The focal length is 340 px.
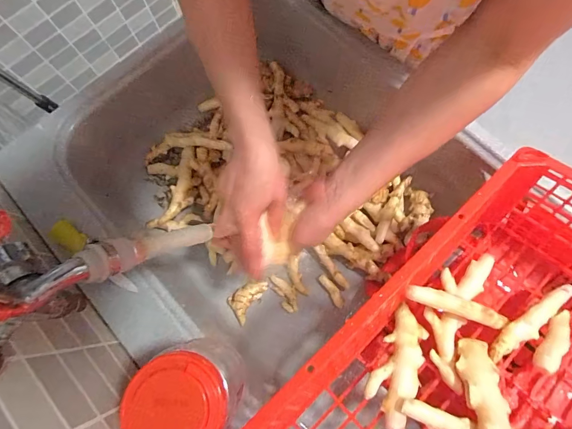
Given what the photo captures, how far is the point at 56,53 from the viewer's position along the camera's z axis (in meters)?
0.835

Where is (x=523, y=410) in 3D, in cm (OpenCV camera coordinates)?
(25.1, 20.7, 35.6)

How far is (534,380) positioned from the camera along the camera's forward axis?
37.1 centimetres

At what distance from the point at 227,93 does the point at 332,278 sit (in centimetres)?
36.0

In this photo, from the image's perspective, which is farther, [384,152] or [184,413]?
[384,152]

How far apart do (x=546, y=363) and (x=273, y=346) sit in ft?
1.174

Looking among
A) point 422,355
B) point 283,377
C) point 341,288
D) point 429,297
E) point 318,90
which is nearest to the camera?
point 429,297

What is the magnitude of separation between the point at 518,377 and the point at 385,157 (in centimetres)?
28.3

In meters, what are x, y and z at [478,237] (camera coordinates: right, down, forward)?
(0.259, 0.031, 0.454)

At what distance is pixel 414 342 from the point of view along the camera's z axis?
0.384 m

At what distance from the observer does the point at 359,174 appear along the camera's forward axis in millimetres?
384

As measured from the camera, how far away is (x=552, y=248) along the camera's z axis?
1.356 feet

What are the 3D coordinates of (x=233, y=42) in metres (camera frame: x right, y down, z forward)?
(-0.054, -0.179, 0.356)

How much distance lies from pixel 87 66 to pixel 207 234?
32.65 inches

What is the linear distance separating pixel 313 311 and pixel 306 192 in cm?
23.8

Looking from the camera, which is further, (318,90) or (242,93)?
(318,90)

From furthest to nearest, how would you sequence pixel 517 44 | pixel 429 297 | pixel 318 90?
pixel 318 90, pixel 429 297, pixel 517 44

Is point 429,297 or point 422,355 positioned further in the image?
point 422,355

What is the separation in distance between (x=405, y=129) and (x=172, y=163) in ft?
1.506

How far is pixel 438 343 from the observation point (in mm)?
382

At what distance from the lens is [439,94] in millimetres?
328

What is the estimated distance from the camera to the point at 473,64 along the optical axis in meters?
0.303

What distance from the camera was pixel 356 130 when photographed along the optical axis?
63.9cm
